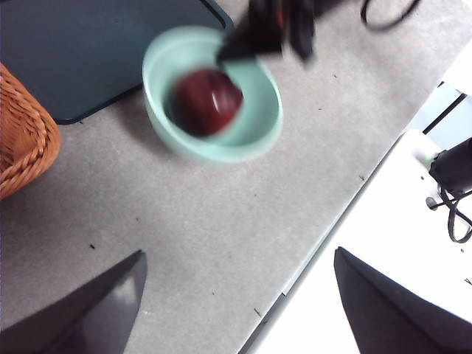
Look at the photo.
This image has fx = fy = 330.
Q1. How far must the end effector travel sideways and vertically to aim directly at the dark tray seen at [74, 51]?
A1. 17.3 cm to the left; 7.1 cm up

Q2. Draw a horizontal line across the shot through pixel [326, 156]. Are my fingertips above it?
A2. no

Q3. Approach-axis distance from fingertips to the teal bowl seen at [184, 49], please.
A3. roughly 25.7 cm

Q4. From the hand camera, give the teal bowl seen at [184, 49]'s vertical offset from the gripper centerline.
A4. 7.3 cm up

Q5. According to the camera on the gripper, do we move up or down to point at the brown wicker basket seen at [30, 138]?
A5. up

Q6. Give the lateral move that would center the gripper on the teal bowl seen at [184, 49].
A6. 5.8 cm to the left

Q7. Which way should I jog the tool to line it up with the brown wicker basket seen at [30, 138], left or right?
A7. left

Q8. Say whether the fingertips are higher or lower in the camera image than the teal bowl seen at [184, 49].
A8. lower

